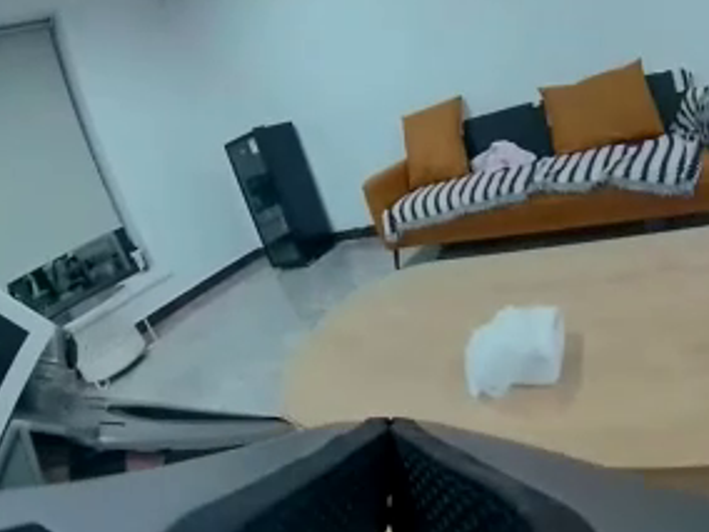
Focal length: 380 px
Prompt: Ignore everything else; how wide is the cloth @ [515, 345], in inches? Number only.
Response: 4.5

Prompt: What's the camera's distance to the cloth @ [515, 345], in inches? Number only.
Response: 15.8

